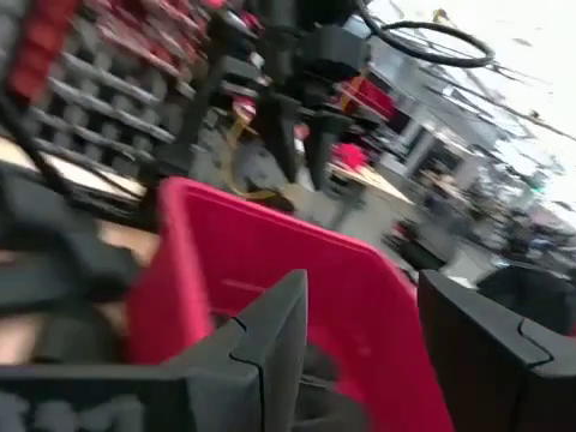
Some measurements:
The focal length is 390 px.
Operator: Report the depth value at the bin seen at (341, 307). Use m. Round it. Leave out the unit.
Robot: 0.75
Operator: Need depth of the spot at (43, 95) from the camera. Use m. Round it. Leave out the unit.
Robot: 2.03
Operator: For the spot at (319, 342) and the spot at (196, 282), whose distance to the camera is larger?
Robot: spot at (319, 342)
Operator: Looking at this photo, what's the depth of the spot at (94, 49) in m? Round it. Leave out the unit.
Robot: 1.99
